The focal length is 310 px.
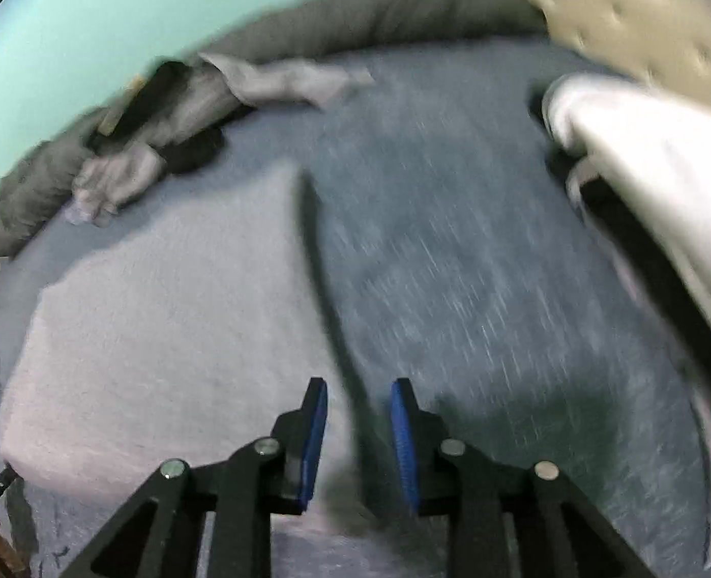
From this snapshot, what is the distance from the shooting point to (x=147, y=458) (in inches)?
6.41

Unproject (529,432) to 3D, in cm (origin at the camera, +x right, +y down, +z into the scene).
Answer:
(9.6, 7.8, 14.0)

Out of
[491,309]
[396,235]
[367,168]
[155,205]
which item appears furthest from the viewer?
[155,205]

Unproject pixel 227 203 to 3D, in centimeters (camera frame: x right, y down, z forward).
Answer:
(-12.5, -8.4, 27.9)

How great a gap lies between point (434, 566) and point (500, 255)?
0.205m

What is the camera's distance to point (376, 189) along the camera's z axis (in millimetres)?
279

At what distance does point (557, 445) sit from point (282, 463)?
14.8 cm

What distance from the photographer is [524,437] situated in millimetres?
139

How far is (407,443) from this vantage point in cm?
8.4

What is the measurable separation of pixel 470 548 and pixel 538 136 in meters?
0.379

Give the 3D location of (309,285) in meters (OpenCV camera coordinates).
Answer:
(-0.031, -0.003, 0.208)

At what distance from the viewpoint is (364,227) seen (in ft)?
0.827

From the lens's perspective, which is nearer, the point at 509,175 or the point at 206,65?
the point at 509,175

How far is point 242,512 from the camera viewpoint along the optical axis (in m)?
0.052

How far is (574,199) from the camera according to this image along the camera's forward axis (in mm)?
218

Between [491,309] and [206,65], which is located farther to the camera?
[206,65]

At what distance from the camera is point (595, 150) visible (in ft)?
0.548

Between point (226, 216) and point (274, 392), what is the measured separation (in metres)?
0.177

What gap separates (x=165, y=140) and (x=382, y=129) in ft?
1.195

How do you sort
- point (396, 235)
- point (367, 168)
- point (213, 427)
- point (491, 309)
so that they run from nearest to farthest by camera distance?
1. point (213, 427)
2. point (491, 309)
3. point (396, 235)
4. point (367, 168)

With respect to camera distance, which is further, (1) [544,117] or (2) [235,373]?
(1) [544,117]

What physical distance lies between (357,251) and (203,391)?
0.151 meters

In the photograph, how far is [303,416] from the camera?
0.093m
